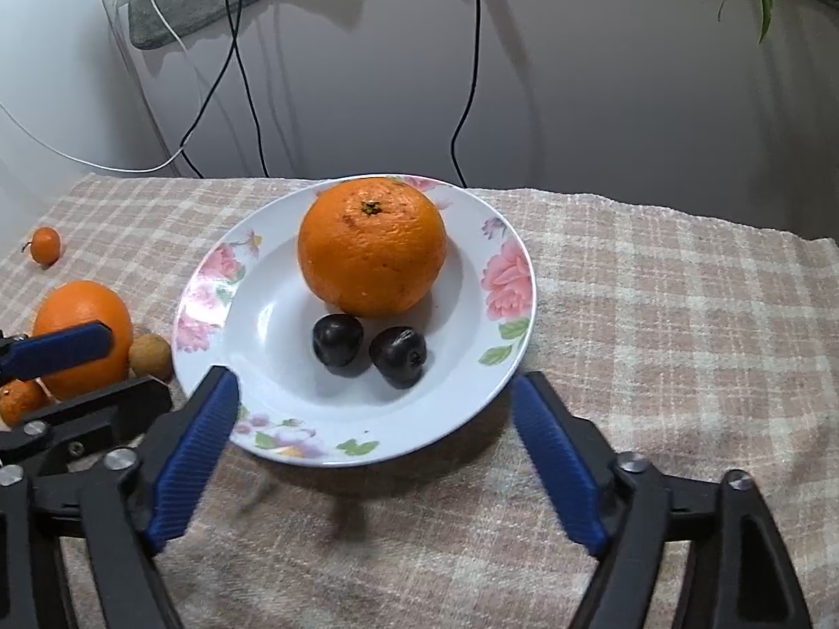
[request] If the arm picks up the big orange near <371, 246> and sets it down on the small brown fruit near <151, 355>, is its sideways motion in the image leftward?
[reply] yes
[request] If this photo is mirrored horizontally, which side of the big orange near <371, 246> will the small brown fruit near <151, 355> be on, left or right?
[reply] right
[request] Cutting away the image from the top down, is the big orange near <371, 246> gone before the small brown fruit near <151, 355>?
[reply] yes
